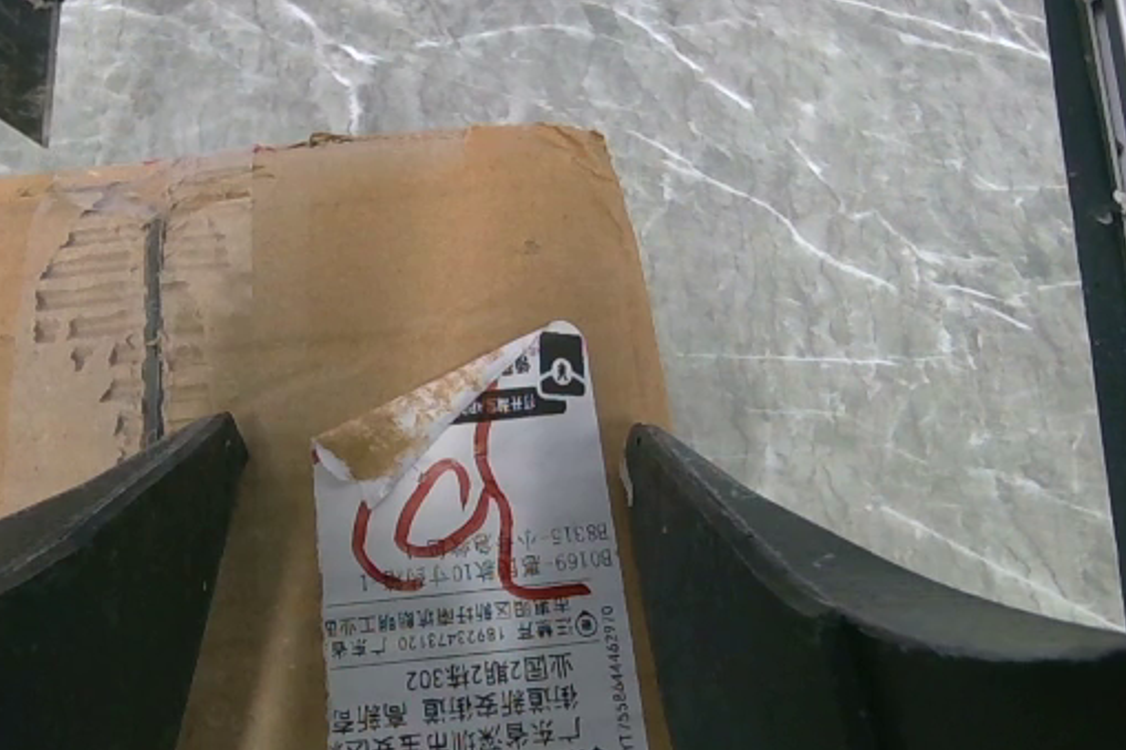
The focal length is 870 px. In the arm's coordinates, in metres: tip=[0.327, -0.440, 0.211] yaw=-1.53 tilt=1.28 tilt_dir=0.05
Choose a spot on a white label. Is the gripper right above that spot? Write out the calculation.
White label: pixel (476, 667)
Going straight down, the gripper lands at: (428, 444)
Gap right in the image: about 0.008 m
Gap up in the image: about -0.036 m
Image right, in the arm's axes = (cos(yaw), sin(yaw)) = (cos(-1.53), sin(-1.53)) = (0.041, -0.999)
Image up, in the arm's axes = (-sin(yaw), cos(yaw)) = (0.999, 0.041)
Move = gap right * image right + gap up * image up = 0.008 * (0.041, -0.999) + (-0.036) * (0.999, 0.041) = (-0.036, -0.009) m
New position = tip + move = (0.327, -0.440) + (-0.036, -0.009) = (0.291, -0.449) m
Distance to move = sqrt((-0.036)^2 + (-0.009)^2) = 0.037 m
Lined up (within 0.02 m)? 0.037 >= 0.02, so no
